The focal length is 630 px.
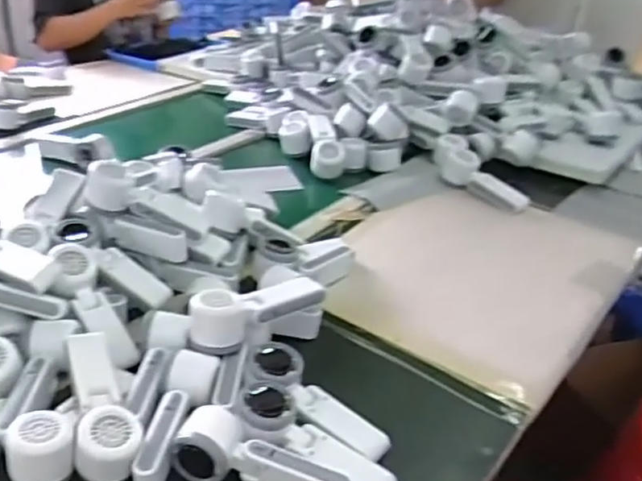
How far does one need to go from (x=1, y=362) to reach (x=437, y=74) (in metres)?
1.08

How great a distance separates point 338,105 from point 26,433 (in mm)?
920

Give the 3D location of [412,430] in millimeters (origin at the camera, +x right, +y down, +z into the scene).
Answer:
(125, 265, 866)

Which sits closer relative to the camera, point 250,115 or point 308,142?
point 308,142

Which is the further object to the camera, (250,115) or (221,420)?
(250,115)

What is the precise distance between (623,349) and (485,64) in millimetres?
738

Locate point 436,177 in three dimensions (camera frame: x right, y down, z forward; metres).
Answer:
(0.211, -0.114, 1.228)

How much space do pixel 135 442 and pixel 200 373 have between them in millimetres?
115

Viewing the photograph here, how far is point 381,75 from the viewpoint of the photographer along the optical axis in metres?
1.40

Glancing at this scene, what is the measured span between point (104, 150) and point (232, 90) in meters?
0.47

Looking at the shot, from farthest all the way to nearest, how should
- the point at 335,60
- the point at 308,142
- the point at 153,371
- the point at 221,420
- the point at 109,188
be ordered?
the point at 335,60 → the point at 308,142 → the point at 109,188 → the point at 153,371 → the point at 221,420

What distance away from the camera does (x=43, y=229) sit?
0.76 meters

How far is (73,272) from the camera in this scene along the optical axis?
0.71 metres

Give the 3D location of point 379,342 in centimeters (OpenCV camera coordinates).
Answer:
(7.1, 12.7, 78.1)

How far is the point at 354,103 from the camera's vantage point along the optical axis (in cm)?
125.8

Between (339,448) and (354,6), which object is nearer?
(339,448)

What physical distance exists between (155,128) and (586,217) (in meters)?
1.44

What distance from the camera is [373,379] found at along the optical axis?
0.92 metres

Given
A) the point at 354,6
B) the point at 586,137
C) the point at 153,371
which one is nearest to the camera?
the point at 153,371

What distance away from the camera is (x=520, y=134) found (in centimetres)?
125.7

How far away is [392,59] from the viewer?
141.1 centimetres

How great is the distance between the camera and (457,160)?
1.20 metres

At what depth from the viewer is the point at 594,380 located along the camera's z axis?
154.1cm
